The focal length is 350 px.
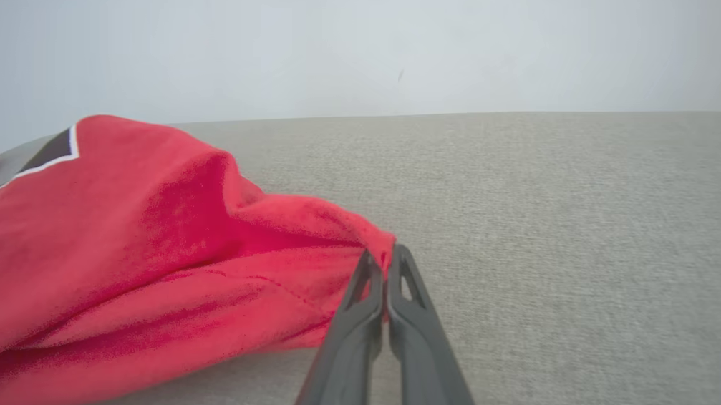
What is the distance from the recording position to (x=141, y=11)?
578 mm

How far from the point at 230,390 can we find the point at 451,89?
0.47 m

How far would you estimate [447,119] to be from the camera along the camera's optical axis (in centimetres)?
34.9

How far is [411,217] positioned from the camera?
21.7cm

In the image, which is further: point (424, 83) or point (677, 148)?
point (424, 83)

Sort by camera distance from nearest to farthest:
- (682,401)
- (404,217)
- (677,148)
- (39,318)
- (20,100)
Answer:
(682,401) → (39,318) → (404,217) → (677,148) → (20,100)

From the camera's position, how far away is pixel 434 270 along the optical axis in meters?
0.18

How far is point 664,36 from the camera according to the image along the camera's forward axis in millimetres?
398

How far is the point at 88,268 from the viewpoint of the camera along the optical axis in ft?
0.47

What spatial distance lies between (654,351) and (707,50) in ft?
1.54

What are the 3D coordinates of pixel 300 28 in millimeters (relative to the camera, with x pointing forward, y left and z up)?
(524, 80, 238)

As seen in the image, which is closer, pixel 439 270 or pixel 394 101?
pixel 439 270

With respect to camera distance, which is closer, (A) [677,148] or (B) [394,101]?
(A) [677,148]

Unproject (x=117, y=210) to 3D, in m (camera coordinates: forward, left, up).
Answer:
(0.158, 0.102, -0.004)

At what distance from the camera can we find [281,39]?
1.774 feet

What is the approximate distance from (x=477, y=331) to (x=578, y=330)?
44 millimetres

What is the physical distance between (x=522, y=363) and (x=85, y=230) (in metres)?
0.19

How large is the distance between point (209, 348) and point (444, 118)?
11.55 inches

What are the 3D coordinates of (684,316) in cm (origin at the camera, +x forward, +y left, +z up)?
(13.2, -14.3, -4.9)

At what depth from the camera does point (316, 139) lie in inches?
13.56

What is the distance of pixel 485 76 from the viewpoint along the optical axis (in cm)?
48.4

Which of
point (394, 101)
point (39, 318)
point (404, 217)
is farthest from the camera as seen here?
point (394, 101)

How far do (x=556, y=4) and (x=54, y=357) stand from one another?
542 millimetres
